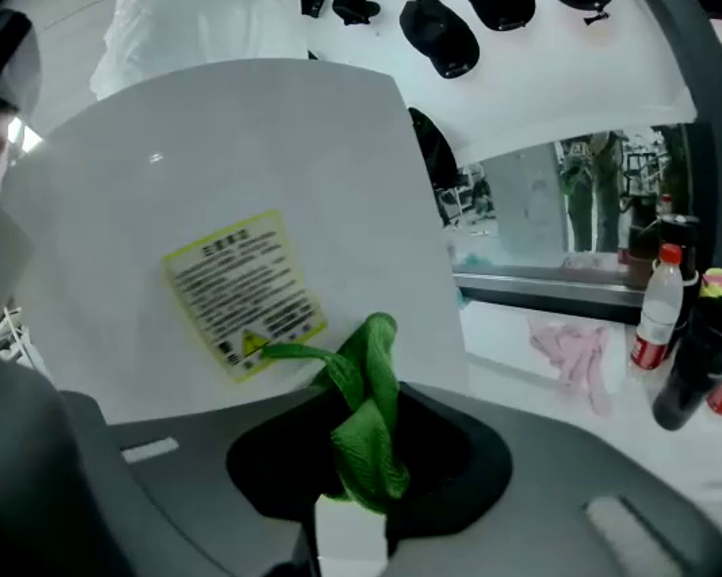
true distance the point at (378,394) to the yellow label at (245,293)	0.08 m
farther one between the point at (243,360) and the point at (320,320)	the point at (320,320)
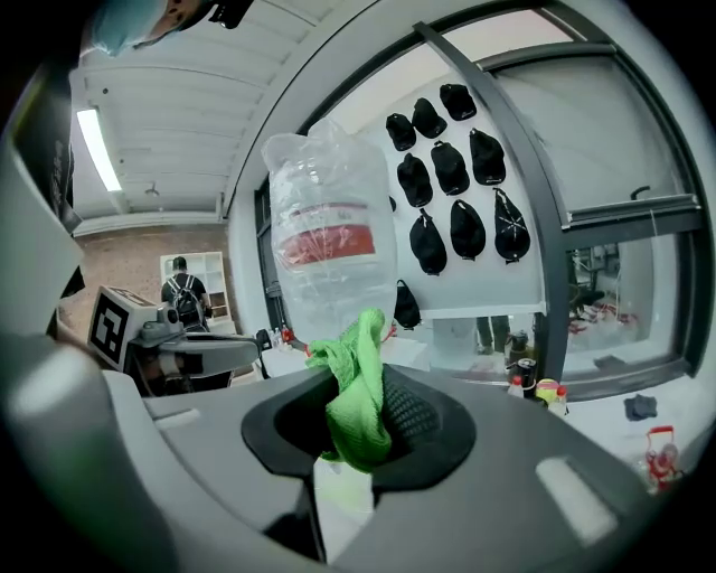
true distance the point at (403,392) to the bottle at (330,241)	0.24 m
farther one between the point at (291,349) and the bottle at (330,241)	the point at (291,349)
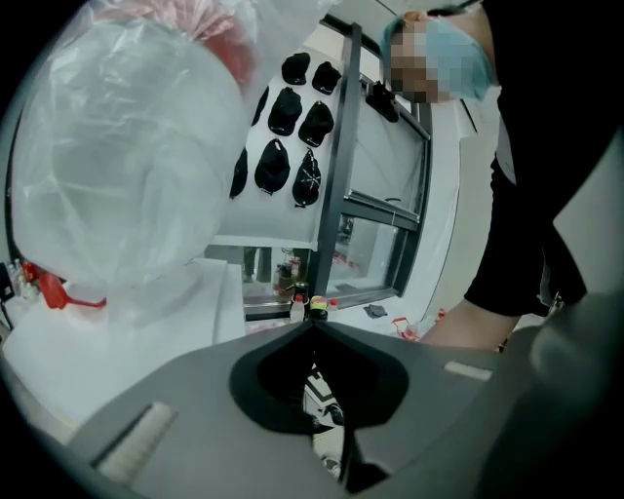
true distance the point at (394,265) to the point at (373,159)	0.91 m
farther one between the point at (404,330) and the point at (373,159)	the point at (373,159)
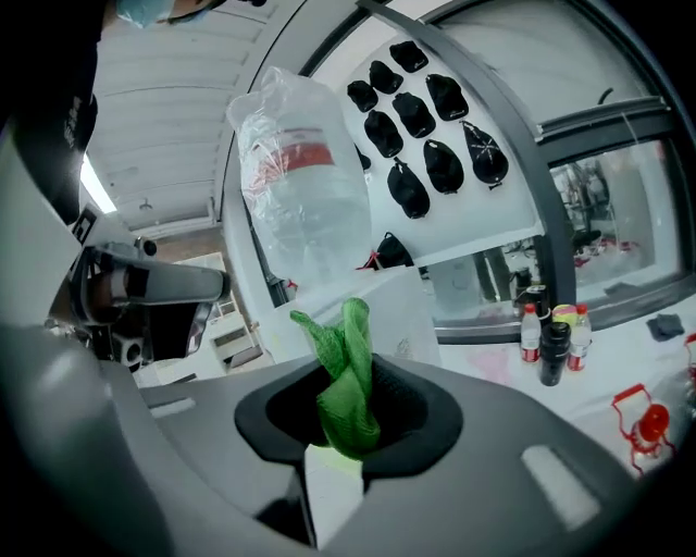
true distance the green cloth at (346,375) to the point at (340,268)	0.22 m
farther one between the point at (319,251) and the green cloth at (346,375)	the point at (319,251)
